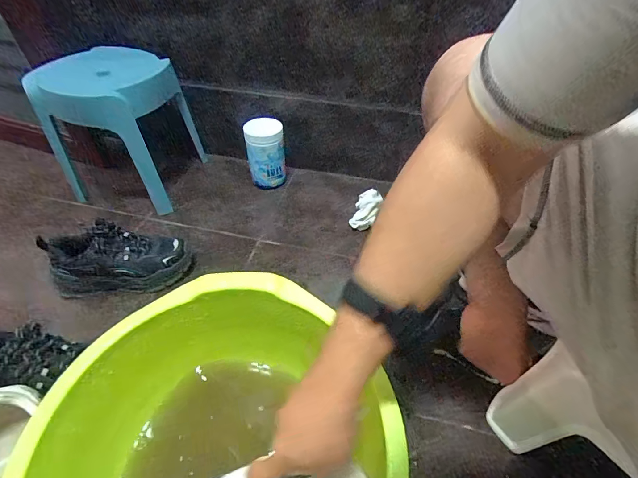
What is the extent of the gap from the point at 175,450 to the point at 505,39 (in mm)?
619

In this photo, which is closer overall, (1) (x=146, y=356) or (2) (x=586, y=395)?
(2) (x=586, y=395)

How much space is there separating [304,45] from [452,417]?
785 millimetres

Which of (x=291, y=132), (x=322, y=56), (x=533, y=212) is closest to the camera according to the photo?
(x=533, y=212)

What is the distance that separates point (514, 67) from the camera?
21.8cm

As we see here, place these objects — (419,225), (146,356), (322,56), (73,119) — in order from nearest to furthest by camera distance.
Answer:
(419,225), (146,356), (73,119), (322,56)

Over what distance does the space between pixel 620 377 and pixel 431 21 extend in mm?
695

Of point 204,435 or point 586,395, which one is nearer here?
point 586,395

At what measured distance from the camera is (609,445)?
37.0cm

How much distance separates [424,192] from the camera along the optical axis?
0.270m

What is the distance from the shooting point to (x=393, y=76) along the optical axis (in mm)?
801

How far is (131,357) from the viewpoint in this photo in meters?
0.465

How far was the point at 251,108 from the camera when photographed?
36.42 inches

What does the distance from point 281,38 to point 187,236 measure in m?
0.478

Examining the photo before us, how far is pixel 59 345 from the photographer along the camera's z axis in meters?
0.528

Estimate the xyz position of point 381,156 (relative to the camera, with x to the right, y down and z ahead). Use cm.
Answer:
(17.0, -22.6, 94.9)

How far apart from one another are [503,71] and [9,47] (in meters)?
0.964

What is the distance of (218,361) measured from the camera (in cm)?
55.8

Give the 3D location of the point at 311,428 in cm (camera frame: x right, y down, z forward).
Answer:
(-0.6, 15.8, 29.0)

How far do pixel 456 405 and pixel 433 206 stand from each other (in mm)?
437

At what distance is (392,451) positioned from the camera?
1.169ft

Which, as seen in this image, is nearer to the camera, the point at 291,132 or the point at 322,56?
the point at 322,56

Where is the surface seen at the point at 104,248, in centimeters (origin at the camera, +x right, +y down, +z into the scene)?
(-40.3, 1.8, 65.3)
